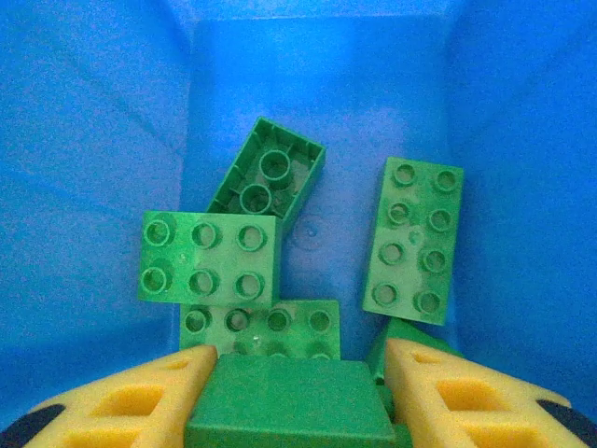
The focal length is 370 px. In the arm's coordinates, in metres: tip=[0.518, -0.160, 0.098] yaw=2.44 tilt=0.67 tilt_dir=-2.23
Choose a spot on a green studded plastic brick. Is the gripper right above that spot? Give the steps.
Green studded plastic brick: pixel (289, 411)
Spot straight below the gripper: (296, 364)
Error right in the image ≈ -0.001 m
Error up in the image ≈ -0.005 m
Image right, in the arm's axes = (cos(yaw), sin(yaw)) = (cos(2.44), sin(2.44)) = (-0.764, 0.645)
Image up, in the arm's axes = (-sin(yaw), cos(yaw)) = (-0.645, -0.764)
Move = error right × image right + error up × image up = -0.001 × (-0.764, 0.645) + (-0.005) × (-0.645, -0.764) = (0.004, 0.003) m
Goal = tip + move = (0.518, -0.160) + (0.004, 0.003) = (0.522, -0.157) m
Length of the move = √(0.004² + 0.003²) = 0.005 m
Lined up (within 0.02 m)? 0.005 < 0.02, so yes
